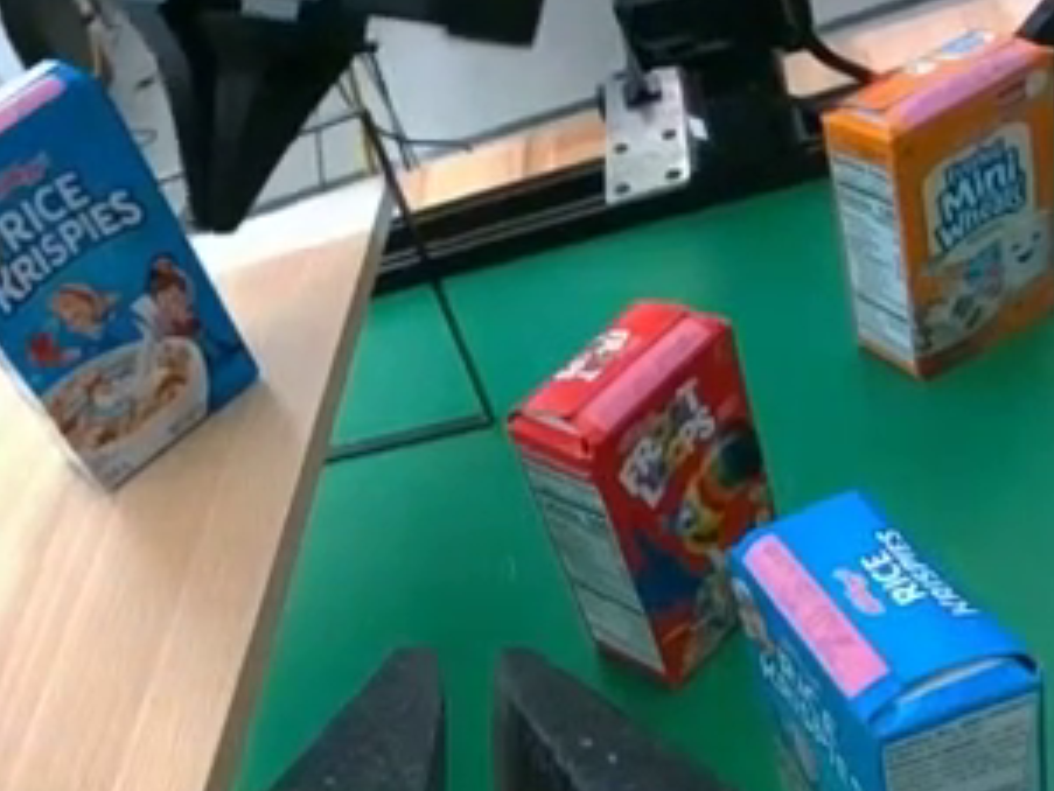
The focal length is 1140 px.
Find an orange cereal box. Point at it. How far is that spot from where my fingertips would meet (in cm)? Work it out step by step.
Where the fingertips would meet: at (469, 695), depth ~ 11.0 cm
Orange cereal box: at (940, 134), depth ~ 43.1 cm
Forward = object depth - fingertip depth = 43.1 - 11.0 = 32.1 cm
Right of the fingertips ~ 21.1 cm
Down from the fingertips ~ -15.8 cm
Straight-line distance = sqrt(forward**2 + right**2 + down**2) = sqrt(32.1**2 + 21.1**2 + (-15.8)**2) = 41.5 cm
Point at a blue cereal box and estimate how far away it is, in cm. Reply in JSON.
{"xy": [22, 201], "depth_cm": 34.1}
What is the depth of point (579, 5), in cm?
336.3
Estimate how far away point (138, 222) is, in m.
0.362
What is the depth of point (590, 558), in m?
0.402
